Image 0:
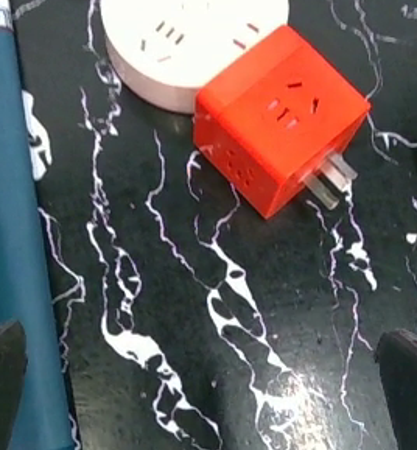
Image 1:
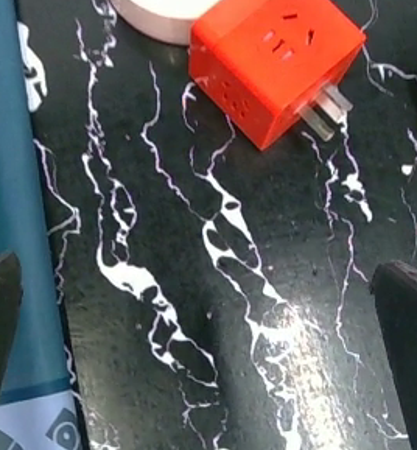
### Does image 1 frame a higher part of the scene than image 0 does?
no

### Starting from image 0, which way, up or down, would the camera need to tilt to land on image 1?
down

